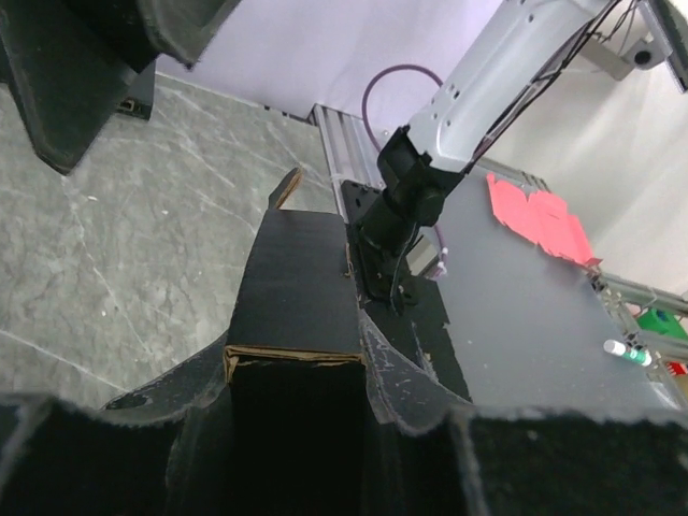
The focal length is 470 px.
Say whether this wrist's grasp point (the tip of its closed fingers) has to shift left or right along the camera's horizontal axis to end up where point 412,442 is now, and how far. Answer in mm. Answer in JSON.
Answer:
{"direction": "right", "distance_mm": 17}

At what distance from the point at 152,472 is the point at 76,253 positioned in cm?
39.9

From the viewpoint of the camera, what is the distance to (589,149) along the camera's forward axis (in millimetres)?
1214

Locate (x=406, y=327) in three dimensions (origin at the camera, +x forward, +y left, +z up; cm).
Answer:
(52.3, -7.0, -7.8)

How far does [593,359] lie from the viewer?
2.212 feet

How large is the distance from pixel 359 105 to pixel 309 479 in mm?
766

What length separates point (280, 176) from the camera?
59.5 centimetres

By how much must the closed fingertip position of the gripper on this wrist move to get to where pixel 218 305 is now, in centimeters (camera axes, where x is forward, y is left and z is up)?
(27.6, 10.5, -2.6)

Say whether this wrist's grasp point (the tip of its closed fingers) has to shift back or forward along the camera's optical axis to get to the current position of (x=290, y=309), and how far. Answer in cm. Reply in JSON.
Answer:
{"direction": "back", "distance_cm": 5.5}

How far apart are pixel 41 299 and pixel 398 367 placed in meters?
0.354

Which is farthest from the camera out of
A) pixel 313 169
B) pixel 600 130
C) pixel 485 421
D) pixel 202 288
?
pixel 600 130

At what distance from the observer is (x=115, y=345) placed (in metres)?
0.355

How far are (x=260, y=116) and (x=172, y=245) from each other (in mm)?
297

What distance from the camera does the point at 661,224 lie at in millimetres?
1598

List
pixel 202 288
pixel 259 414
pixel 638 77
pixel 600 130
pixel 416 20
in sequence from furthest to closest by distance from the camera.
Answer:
pixel 600 130, pixel 638 77, pixel 416 20, pixel 202 288, pixel 259 414

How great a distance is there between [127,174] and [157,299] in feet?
0.514

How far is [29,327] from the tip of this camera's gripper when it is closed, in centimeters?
28.9

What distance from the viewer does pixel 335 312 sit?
94 millimetres

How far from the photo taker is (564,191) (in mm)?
1315

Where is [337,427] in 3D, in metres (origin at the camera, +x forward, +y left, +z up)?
(0.080, 0.001, -0.029)

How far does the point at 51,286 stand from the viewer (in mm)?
360

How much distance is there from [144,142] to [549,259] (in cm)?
66.5

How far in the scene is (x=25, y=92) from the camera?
0.154m

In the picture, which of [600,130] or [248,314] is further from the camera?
[600,130]

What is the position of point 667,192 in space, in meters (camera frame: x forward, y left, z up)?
(1.469, -1.006, 0.203)

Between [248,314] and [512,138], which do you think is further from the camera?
[512,138]

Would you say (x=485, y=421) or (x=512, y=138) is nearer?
(x=485, y=421)
